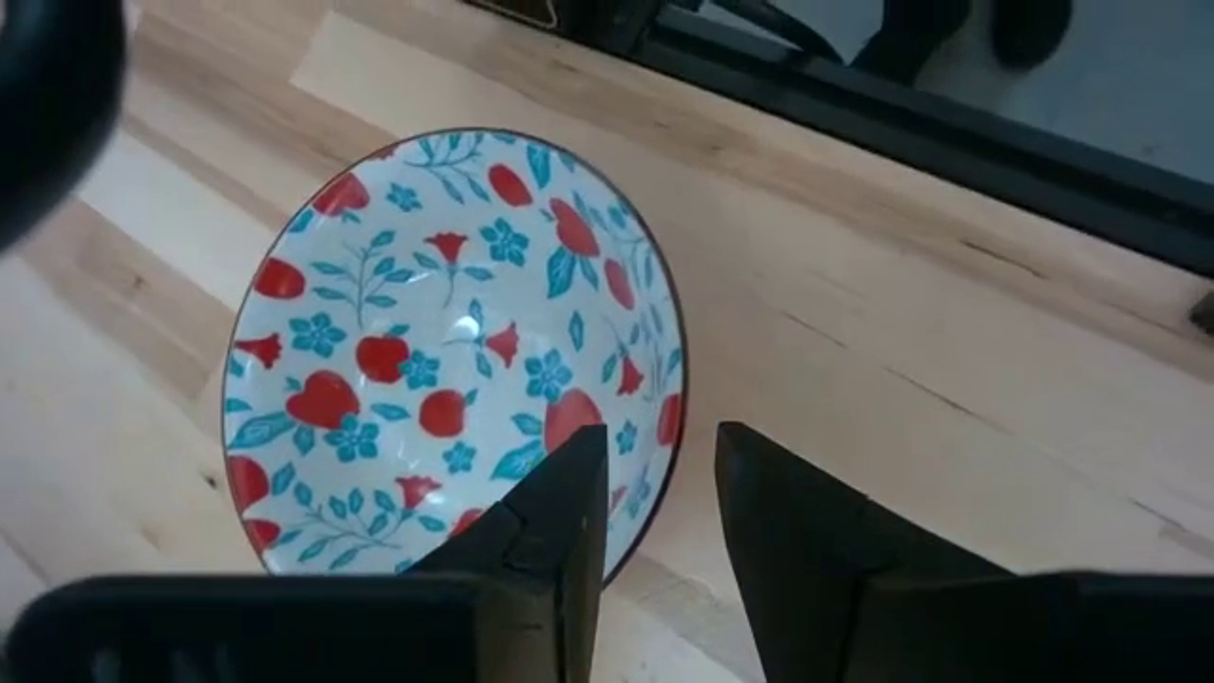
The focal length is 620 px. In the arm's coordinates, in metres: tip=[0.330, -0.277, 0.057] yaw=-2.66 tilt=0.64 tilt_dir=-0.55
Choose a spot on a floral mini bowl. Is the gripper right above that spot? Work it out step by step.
Floral mini bowl: pixel (461, 323)
Spot straight below the gripper: (682, 456)
Offset right in the image ≈ -0.078 m
Offset up in the image ≈ 0.042 m
Image right, in the arm's axes = (cos(yaw), sin(yaw)) = (cos(-2.66), sin(-2.66)) = (-0.886, -0.463)
Image up, in the arm's axes = (-sin(yaw), cos(yaw)) = (0.463, -0.886)
Move = offset right * image right + offset up * image up = -0.078 * (-0.886, -0.463) + 0.042 * (0.463, -0.886) = (0.089, -0.001) m
Goal = tip + move = (0.330, -0.277) + (0.089, -0.001) = (0.419, -0.278) m
Length of the move = sqrt(0.089^2 + (-0.001)^2) = 0.089 m
Lined up (within 0.02 m)? 0.089 >= 0.02, so no
